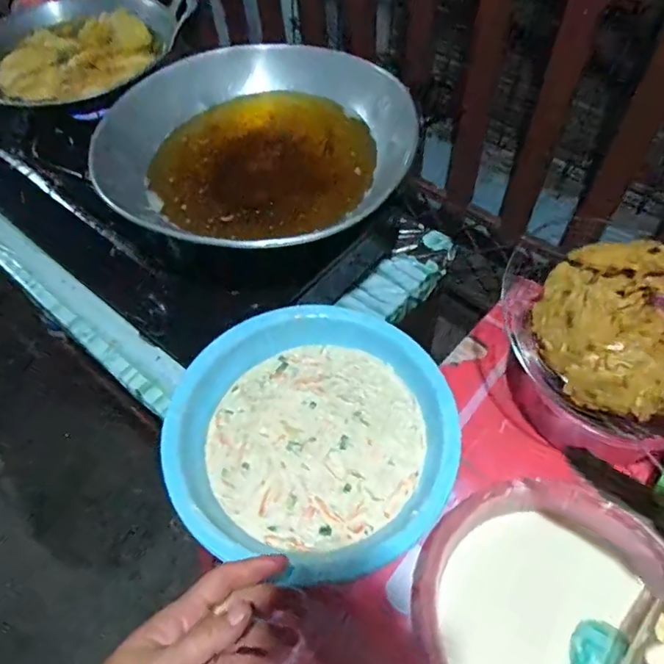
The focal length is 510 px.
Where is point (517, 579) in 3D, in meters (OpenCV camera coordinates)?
(0.182, 0.243, 0.498)

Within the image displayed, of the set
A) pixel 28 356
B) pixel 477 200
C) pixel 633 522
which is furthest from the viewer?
pixel 477 200

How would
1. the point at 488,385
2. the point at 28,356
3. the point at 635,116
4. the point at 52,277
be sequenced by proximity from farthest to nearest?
the point at 28,356, the point at 635,116, the point at 52,277, the point at 488,385

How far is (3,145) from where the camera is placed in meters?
0.745

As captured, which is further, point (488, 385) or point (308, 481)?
point (488, 385)

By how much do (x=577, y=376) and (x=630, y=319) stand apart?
0.089 meters

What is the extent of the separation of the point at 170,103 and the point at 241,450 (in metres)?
0.458

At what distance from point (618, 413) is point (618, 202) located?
0.806 metres

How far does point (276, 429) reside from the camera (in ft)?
1.789

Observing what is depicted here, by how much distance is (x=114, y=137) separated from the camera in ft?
2.027

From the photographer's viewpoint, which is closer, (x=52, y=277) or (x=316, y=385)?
(x=316, y=385)

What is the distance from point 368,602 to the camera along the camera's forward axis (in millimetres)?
514

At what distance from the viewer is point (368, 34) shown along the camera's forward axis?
1.309m

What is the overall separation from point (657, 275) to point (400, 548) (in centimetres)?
37.7

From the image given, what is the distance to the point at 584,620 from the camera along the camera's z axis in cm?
47.6

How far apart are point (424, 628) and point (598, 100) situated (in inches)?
43.28

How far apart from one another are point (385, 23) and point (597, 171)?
2.060 feet

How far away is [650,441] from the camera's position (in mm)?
503

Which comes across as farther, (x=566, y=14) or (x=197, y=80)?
(x=566, y=14)

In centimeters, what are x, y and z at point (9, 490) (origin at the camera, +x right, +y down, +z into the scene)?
(-73.8, 36.3, 116.4)

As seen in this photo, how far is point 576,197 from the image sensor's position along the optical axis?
117.6 centimetres

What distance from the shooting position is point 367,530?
1.605 feet

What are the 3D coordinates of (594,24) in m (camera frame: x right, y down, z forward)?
(0.528, -0.618, 1.022)
